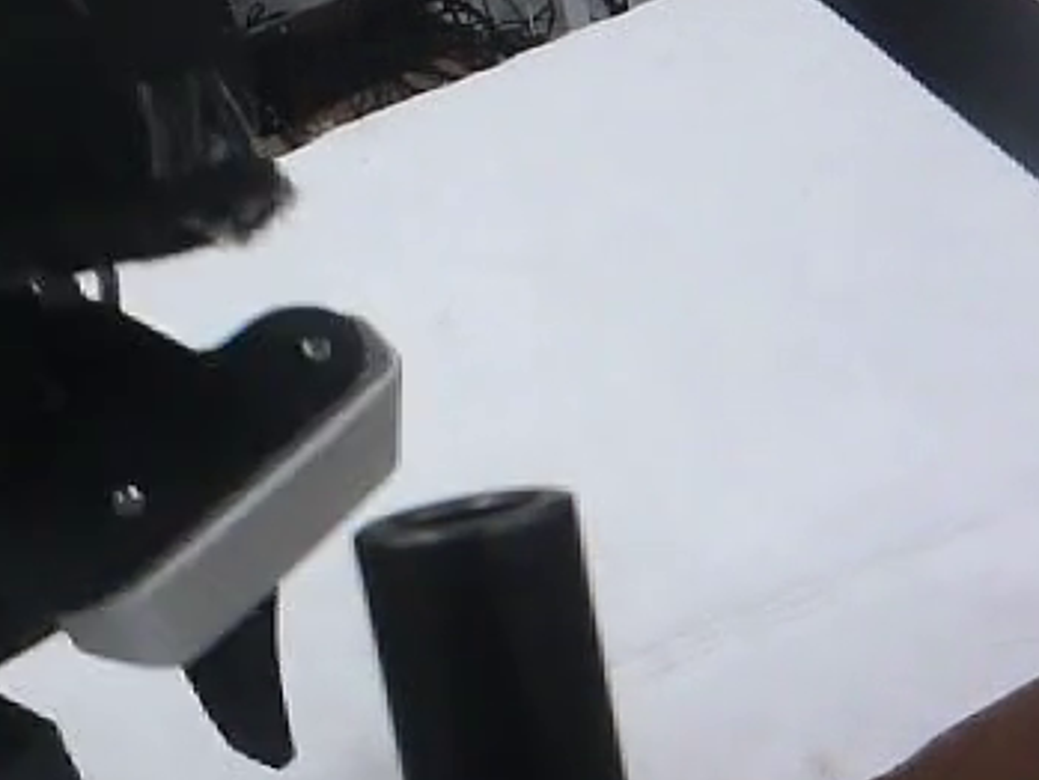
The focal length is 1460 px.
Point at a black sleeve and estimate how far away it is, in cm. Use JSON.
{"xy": [498, 715], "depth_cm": 11.1}
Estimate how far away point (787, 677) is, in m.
0.441
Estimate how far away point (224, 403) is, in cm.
23.8
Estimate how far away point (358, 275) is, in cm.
65.6
